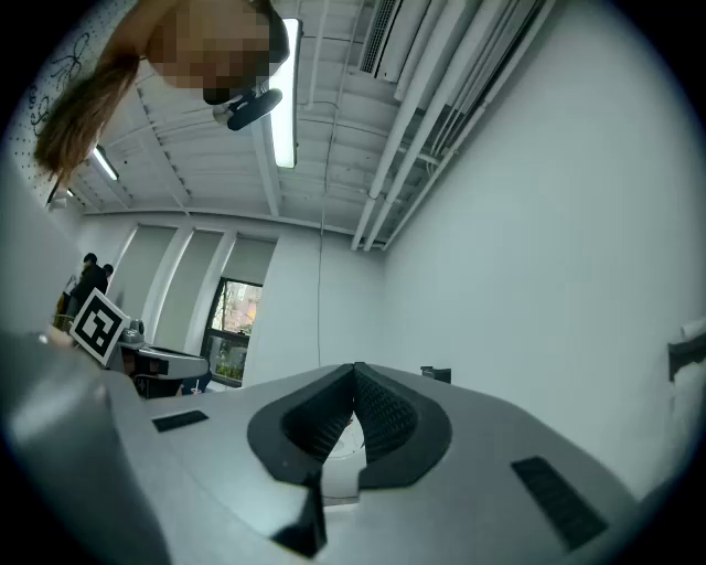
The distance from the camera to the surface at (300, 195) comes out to 2.0 m.
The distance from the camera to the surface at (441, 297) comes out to 1.1 m.
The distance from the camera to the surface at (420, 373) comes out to 1.1 m.
